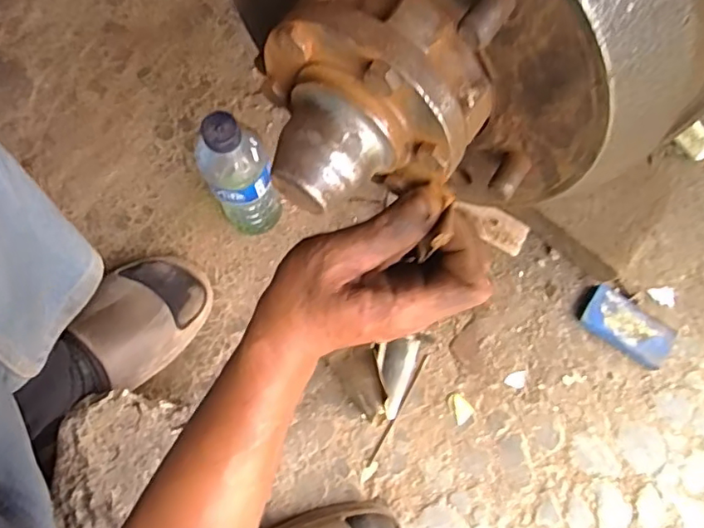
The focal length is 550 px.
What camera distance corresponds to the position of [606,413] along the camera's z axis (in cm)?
65.2

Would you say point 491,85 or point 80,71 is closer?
point 491,85

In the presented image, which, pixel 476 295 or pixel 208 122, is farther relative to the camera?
pixel 208 122

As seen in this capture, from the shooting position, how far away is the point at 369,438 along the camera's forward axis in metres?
0.644

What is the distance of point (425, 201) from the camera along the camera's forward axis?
0.948ft

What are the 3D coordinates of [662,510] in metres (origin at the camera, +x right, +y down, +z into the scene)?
(0.348, 0.276, 0.623)

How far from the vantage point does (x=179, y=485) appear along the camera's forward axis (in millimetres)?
319

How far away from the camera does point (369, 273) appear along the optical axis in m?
0.303

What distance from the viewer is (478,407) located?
2.152 feet

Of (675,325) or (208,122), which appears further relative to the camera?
(675,325)

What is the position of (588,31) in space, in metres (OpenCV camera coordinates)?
(0.088, -0.087, 0.208)

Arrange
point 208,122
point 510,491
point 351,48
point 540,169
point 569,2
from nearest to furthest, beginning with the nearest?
point 569,2 → point 351,48 → point 540,169 → point 208,122 → point 510,491

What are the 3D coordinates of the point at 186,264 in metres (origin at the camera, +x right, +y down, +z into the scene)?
(-0.199, 0.000, 0.665)

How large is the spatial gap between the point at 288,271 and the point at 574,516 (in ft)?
1.663

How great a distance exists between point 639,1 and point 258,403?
26.0cm

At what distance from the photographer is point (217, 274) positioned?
0.678 m

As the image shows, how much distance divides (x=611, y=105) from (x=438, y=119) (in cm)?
7.1

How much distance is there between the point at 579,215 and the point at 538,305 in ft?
0.394

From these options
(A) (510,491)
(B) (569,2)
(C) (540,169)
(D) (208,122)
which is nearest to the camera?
(B) (569,2)

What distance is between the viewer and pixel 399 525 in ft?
1.989

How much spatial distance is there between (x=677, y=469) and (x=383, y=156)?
22.91 inches

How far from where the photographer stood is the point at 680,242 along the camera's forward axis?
2.345 ft

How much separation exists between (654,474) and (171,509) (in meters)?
0.558
